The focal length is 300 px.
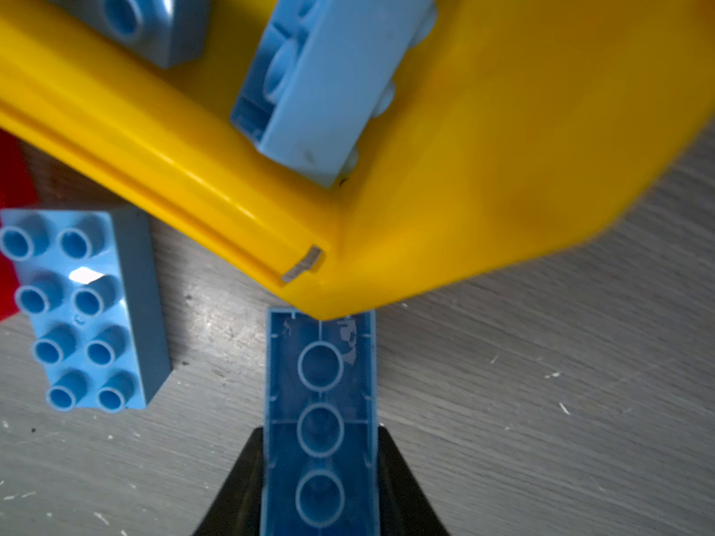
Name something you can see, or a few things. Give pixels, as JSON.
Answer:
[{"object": "blue brick", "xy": [318, 394]}]

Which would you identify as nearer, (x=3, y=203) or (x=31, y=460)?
(x=3, y=203)

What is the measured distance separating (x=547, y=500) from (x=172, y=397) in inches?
6.96

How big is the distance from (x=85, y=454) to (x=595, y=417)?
0.732 feet

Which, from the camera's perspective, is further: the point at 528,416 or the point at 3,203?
the point at 528,416

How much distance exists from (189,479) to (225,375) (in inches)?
2.30

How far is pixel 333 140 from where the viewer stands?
0.06 m

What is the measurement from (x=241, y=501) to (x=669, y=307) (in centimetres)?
15.6

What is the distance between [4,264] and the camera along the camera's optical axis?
2.92 inches

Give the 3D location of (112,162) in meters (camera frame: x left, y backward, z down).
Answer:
(0.049, -0.055, -0.020)

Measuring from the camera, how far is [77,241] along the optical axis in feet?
0.25

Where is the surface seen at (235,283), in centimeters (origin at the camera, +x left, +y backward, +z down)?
(4.5, -10.5, 0.6)

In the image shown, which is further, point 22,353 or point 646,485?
point 646,485

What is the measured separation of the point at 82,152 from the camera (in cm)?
5.4

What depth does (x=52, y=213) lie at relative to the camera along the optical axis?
0.239 ft

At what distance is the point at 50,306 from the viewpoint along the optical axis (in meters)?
0.08

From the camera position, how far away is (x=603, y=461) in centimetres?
14.8

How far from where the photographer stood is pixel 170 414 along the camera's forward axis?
0.12 meters
